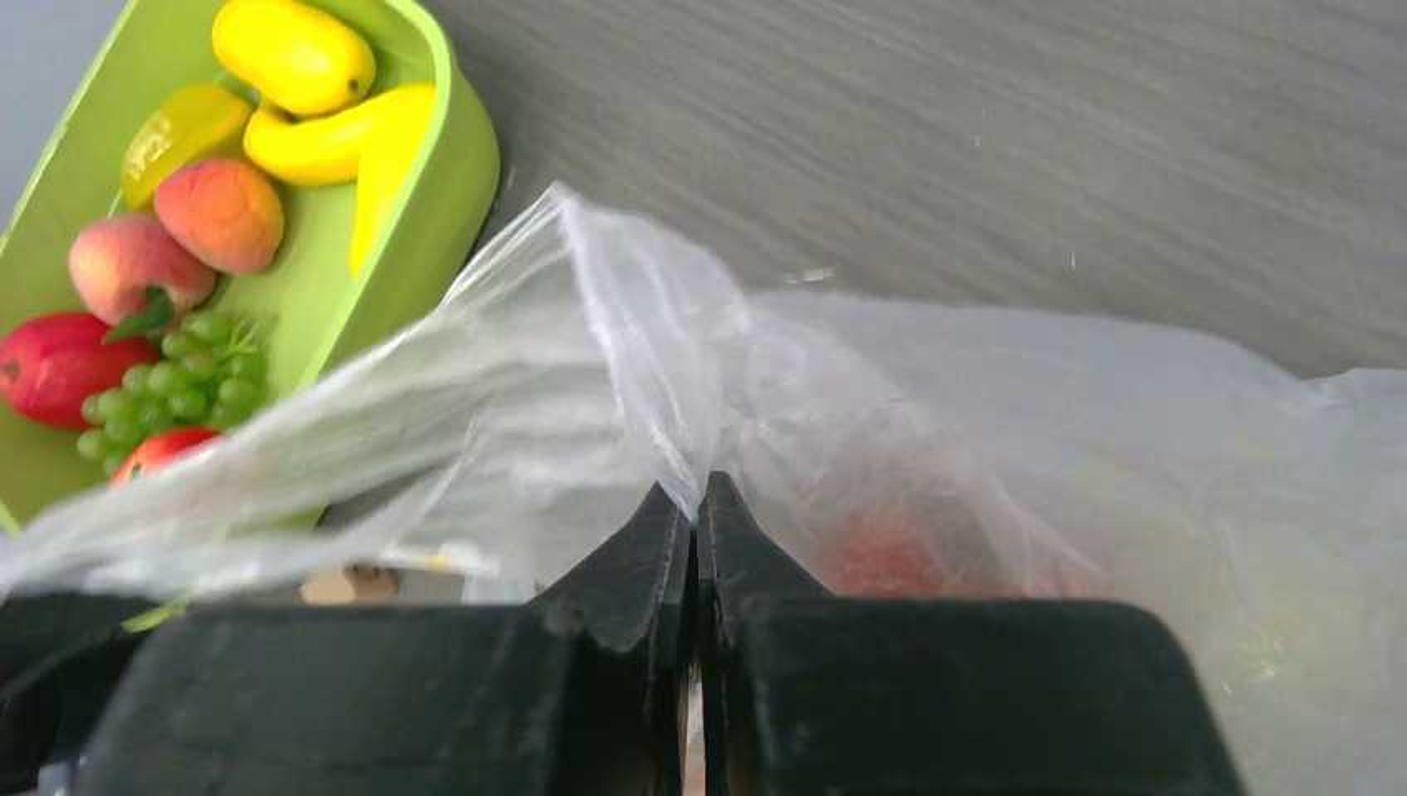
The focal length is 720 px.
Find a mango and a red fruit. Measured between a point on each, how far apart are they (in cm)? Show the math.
Mango: pixel (218, 203), depth ~ 41.5 cm
Red fruit: pixel (60, 365), depth ~ 42.3 cm
Difference across the image ~ 13.8 cm
Depth difference = 42.3 - 41.5 = 0.8 cm
Total distance = sqrt(difference across the image**2 + depth difference**2) = sqrt(13.8**2 + 0.8**2) = 13.8 cm
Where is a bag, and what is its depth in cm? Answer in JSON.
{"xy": [969, 451], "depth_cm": 28.5}
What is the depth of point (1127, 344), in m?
0.286
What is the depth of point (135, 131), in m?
0.454
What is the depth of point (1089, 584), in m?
0.270
